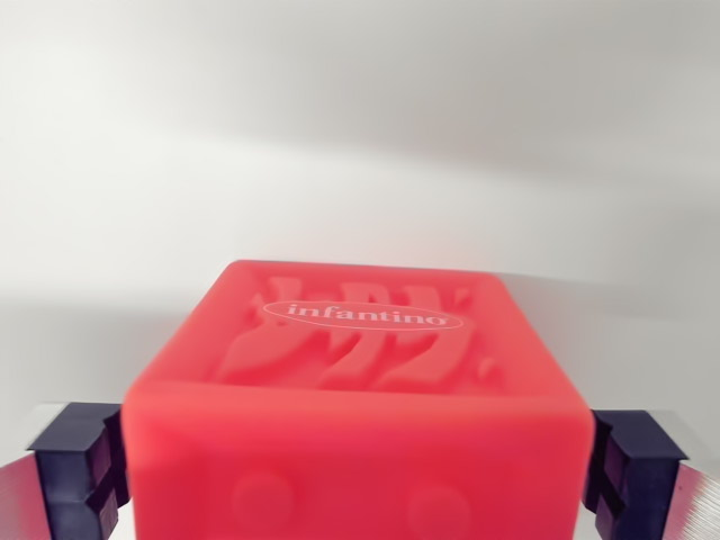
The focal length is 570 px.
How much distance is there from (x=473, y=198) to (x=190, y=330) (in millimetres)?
56

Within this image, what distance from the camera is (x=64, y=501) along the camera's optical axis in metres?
0.09

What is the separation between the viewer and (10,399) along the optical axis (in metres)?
0.12

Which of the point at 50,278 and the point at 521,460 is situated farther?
the point at 50,278

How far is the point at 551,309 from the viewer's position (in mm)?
114

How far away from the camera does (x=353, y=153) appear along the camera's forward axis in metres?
0.11

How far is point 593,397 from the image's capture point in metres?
0.12

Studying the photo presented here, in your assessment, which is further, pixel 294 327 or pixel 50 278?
pixel 50 278

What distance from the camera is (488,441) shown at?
0.223ft

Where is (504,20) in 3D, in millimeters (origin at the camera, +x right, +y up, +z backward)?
(23, 43, -99)

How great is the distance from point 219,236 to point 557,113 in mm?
67

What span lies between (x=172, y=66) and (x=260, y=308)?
0.05 m

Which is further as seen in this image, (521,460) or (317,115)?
(317,115)

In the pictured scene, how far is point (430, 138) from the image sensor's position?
0.10m

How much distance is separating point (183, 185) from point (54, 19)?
0.04m

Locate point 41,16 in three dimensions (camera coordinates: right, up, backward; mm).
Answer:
(-57, 44, -99)

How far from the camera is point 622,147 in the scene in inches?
4.14

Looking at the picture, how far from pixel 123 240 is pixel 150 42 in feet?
0.12

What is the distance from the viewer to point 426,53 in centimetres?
10.0

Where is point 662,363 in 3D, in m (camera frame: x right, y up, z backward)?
(0.060, -0.019, -0.118)
